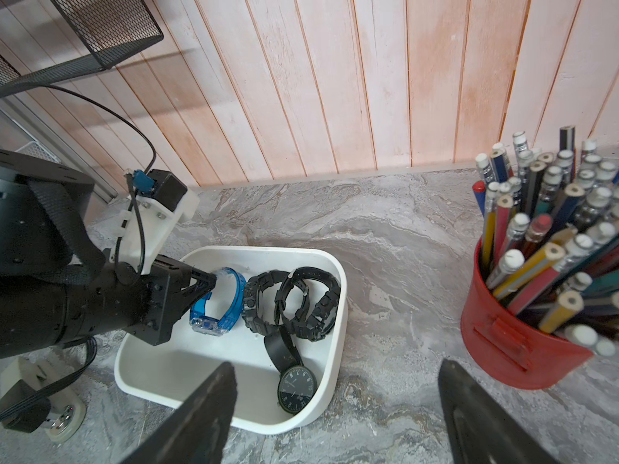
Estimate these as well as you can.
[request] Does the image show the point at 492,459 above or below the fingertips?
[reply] below
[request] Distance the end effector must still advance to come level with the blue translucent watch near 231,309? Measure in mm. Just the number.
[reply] 177
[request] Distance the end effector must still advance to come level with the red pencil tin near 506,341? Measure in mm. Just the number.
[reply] 69
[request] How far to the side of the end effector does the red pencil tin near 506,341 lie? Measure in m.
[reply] right 0.116
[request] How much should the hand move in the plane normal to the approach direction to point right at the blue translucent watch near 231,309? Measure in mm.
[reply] left 135, down 135
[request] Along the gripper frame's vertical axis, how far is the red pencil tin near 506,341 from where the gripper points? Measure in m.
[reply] down 0.060
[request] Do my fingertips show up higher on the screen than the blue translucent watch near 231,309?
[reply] no
